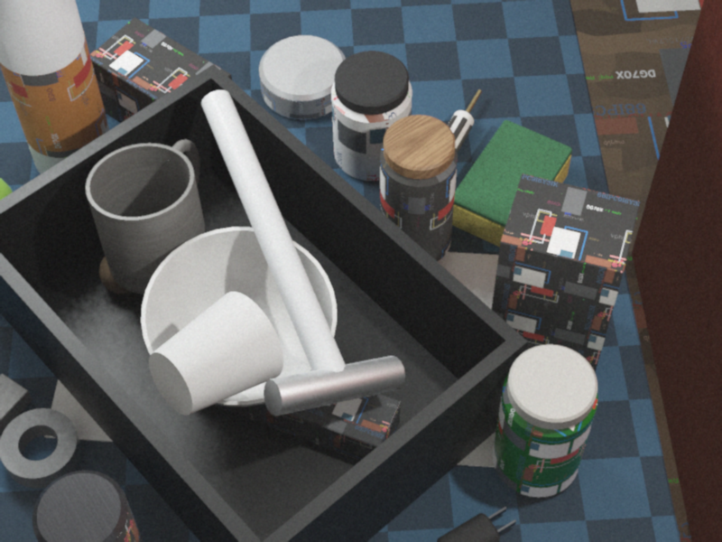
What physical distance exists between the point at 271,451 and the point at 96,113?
35.1 centimetres

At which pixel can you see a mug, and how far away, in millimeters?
(141, 193), 1105 millimeters

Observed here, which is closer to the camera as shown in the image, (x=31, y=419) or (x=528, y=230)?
(x=528, y=230)

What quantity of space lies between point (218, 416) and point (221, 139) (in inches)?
8.97

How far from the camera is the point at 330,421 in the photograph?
1022 mm

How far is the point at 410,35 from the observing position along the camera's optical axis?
4.300 feet

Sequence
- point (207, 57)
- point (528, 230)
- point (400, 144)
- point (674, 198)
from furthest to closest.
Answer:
point (674, 198)
point (207, 57)
point (400, 144)
point (528, 230)

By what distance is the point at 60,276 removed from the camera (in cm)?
114.6

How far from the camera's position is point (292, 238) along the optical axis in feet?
3.83

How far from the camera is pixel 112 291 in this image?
1.12m

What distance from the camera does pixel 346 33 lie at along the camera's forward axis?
4.308 ft

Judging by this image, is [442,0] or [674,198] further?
[674,198]

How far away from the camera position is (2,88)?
1.28 meters

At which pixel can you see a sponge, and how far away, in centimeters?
(502, 176), 116.0 centimeters

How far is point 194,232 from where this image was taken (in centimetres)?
105.8

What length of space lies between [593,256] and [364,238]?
20.3cm

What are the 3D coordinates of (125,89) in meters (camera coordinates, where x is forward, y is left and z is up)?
(1.191, 0.217, 0.167)

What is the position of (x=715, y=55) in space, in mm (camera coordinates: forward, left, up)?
(1466, -402, 244)

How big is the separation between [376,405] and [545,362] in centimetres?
15.4
